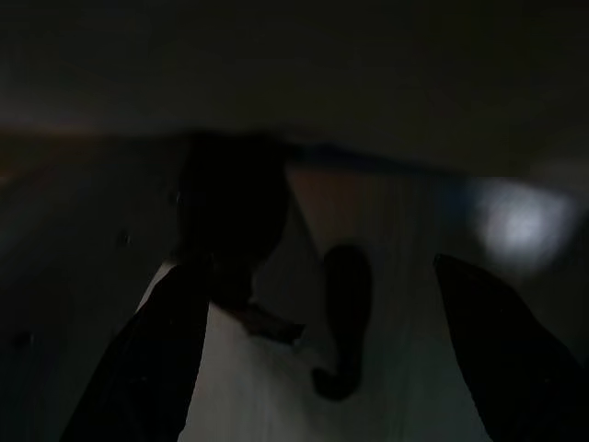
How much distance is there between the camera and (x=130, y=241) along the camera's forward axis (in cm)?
17.9

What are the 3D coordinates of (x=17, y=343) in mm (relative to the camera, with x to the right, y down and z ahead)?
(-90, 41, 122)

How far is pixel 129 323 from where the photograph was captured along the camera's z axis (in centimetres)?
8.1

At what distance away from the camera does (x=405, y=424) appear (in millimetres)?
514

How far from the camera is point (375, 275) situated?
1.536 ft

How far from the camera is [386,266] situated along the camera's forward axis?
1.542 feet

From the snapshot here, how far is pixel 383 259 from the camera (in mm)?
466

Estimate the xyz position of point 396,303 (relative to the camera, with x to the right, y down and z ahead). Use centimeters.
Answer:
(13.3, 11.2, 48.5)

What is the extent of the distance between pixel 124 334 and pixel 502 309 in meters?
0.082

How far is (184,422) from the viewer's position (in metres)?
0.088

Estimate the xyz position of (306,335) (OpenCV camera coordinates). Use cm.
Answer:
(1.2, 11.8, 37.2)

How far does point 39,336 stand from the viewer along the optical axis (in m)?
0.132

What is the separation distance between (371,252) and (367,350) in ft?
0.472

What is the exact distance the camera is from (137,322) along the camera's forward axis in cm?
7.9
